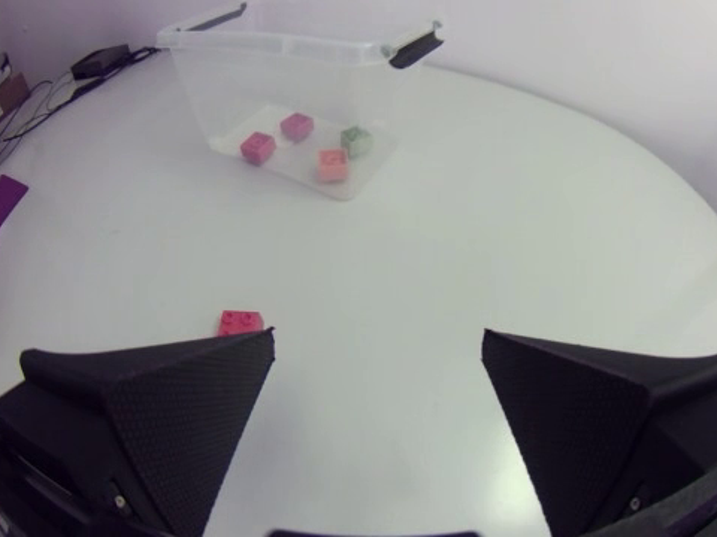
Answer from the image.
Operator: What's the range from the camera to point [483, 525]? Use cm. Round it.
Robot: The depth is 18 cm.
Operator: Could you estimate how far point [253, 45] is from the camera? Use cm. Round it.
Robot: That's 22 cm.
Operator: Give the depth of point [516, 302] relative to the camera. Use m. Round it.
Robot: It's roughly 0.29 m from the lens.
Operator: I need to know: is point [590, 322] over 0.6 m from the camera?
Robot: no
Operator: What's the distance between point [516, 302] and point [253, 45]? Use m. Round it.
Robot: Around 0.32 m, point to point.
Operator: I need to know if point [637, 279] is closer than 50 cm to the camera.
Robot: yes
